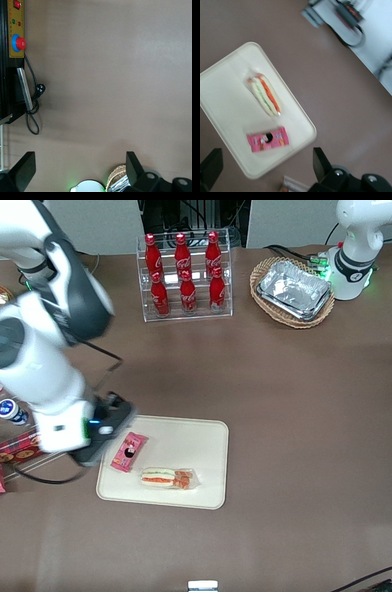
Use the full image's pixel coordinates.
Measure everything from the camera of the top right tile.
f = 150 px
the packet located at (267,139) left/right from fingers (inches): left by 1.0
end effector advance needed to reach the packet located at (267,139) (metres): 0.297
